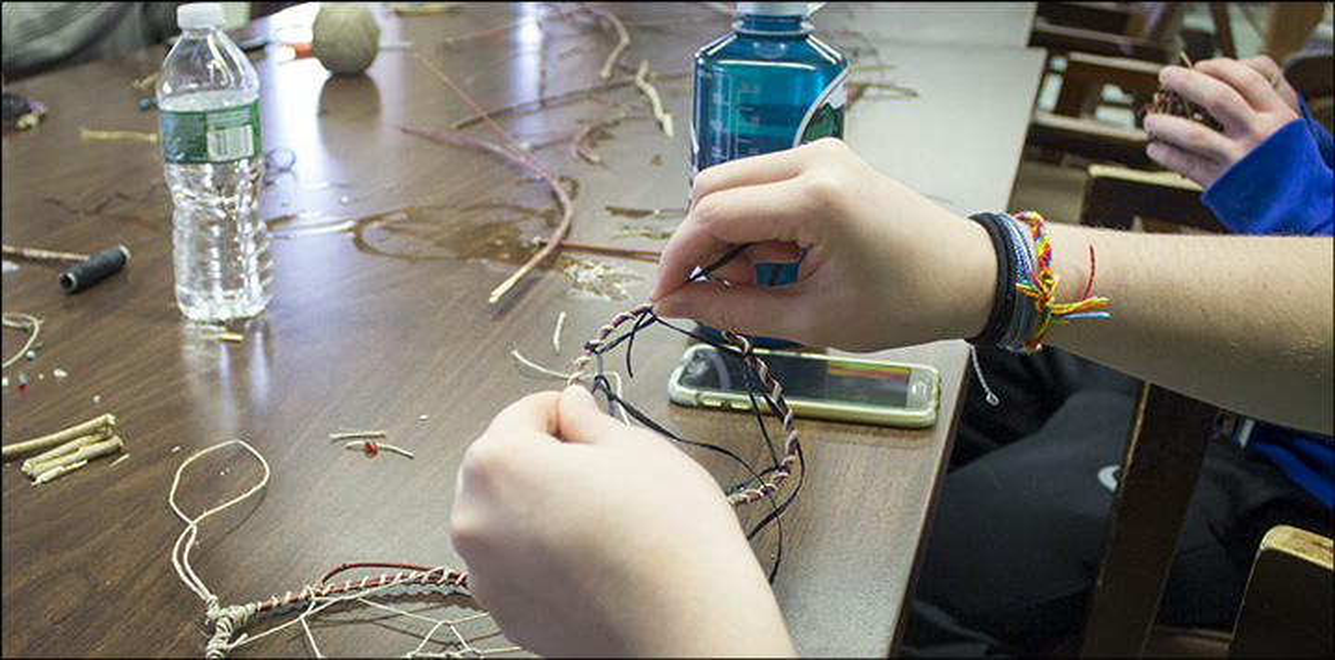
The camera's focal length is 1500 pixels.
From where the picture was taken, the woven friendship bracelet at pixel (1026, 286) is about 70.5 cm away.
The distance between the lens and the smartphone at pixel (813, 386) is 80.8 cm.
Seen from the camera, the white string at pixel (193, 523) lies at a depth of 68.7 cm.
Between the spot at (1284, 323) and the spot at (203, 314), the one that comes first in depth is the spot at (1284, 323).
